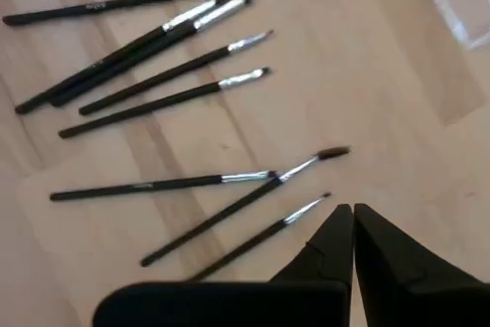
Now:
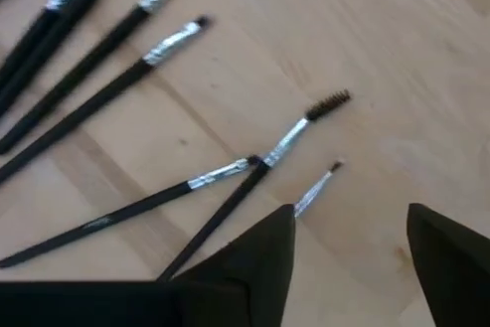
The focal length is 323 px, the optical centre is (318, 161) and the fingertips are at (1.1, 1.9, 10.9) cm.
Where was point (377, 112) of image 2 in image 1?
[363, 166]
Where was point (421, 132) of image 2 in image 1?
[386, 187]
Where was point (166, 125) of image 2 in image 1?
[216, 132]
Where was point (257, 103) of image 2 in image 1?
[286, 136]
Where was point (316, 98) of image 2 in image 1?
[327, 145]
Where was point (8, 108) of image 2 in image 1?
[102, 83]
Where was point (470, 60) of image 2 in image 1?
[428, 149]
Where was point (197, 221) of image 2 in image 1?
[216, 206]
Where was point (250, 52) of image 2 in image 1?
[292, 100]
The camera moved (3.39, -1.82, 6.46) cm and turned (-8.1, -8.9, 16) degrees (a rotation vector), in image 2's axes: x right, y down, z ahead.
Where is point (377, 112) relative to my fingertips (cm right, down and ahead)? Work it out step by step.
Same point in image 1: (363, 166)
Lens distortion: small
Without the rotation = (363, 166) rotated by (8.1, 8.9, -16) degrees = (409, 100)
Disparity in x = 409 - 377 = 32 px
Pixels from centre = 409 - 318 = 91 px
Depth = (focal length * move right - pixels from centre * move ahead) / disparity = (323 * 3.39 - 91 * 6.46) / 32 = (1094.97 - 587.86) / 32 = 507.11 / 32 = 15.8 cm
Right of the camera = (x - centre x) * depth / focal length = (377 - 318) * 15.8 / 323 = 2.9 cm
Down from the camera = (y - centre y) * depth / focal length = (112 - 161) * 15.8 / 323 = -2.4 cm
Offset = (right, down, depth) - fingertips = (2.9, -2.4, 15.8) - (1.1, 1.9, 10.9) = (1.8, -4.3, 4.9) cm
Between the fingers? no
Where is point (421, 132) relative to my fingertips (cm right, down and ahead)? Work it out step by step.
Same point in image 1: (386, 187)
Lens distortion: small, but the parallax is too slight for a reliable depth
Depth ≈ 16.3 cm
Right of the camera = (x - centre x) * depth / focal length = (421 - 318) * 16.3 / 323 = 5.2 cm
Down from the camera = (y - centre y) * depth / focal length = (132 - 161) * 16.3 / 323 = -1.5 cm
Offset = (right, down, depth) - fingertips = (5.2, -1.5, 16.3) - (1.1, 1.9, 10.9) = (4.1, -3.4, 5.4) cm
Between the fingers? no
